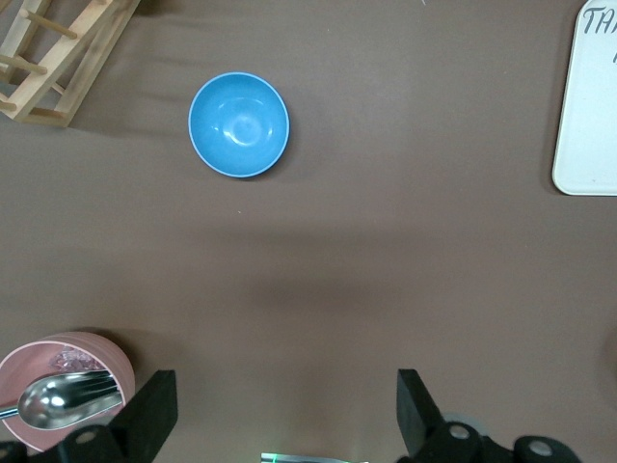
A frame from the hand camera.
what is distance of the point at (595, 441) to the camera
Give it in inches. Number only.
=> 25.1
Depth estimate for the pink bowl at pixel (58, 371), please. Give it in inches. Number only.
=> 24.3
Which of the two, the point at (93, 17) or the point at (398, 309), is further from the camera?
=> point at (398, 309)
